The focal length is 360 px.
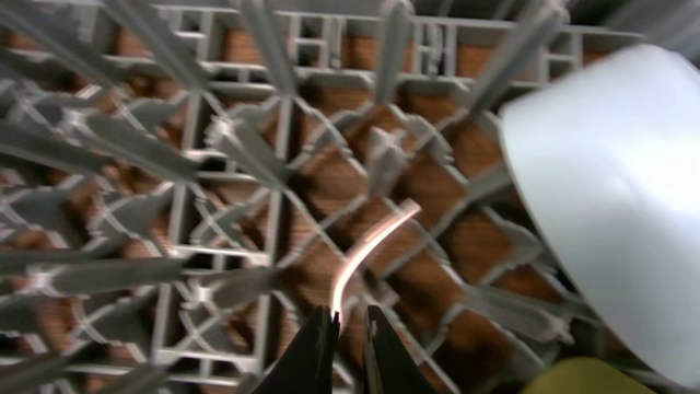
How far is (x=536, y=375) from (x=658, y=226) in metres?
0.097

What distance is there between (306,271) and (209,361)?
2.57 inches

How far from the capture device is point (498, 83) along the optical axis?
0.526 feet

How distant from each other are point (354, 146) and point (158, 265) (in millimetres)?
119

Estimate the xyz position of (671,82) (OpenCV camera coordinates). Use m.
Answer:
(0.086, -0.031, 0.095)

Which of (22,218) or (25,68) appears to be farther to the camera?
(25,68)

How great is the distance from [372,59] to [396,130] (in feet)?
0.157

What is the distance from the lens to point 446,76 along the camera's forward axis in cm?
19.8

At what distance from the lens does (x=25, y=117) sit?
0.172m

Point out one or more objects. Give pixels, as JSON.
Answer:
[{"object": "white plastic fork", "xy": [366, 246]}]

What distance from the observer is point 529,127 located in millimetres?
116

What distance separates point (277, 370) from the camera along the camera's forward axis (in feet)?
0.201

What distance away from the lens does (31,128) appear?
17.4 cm

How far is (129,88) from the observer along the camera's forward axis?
0.211 metres

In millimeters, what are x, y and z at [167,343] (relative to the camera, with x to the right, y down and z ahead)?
(-92, 73, 178)

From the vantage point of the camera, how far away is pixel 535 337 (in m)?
0.106

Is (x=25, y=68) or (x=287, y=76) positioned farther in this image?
(x=25, y=68)

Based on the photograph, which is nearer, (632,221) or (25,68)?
(632,221)
